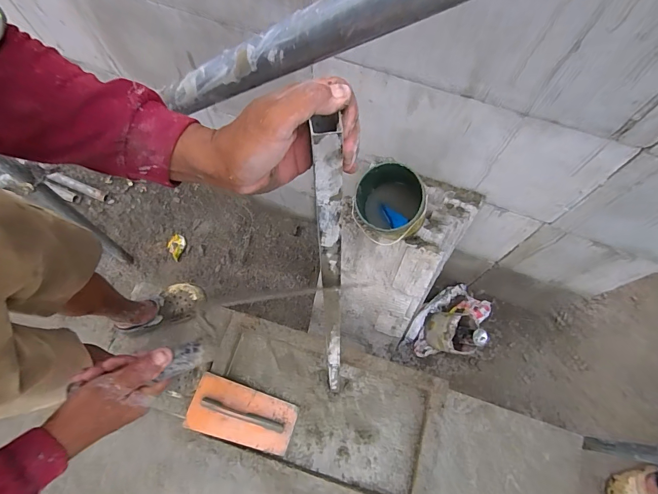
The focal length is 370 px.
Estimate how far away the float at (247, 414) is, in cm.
109.0
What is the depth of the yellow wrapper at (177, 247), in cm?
180.2
